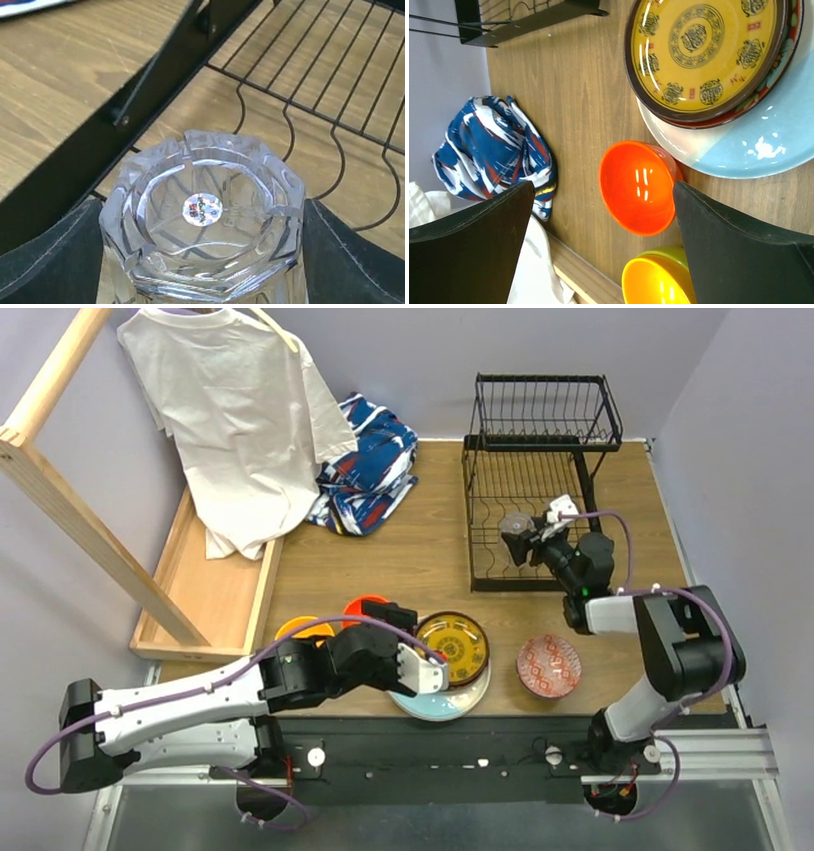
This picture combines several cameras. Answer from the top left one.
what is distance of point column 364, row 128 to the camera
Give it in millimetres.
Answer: Approx. 312 mm.
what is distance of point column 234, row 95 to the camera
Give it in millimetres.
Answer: Approx. 339 mm.
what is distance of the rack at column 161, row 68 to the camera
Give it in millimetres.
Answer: Approx. 258 mm.
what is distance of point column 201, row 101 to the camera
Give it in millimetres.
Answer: Approx. 336 mm.
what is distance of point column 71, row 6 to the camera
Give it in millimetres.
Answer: Approx. 397 mm.
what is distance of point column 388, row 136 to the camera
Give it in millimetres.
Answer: Approx. 305 mm.
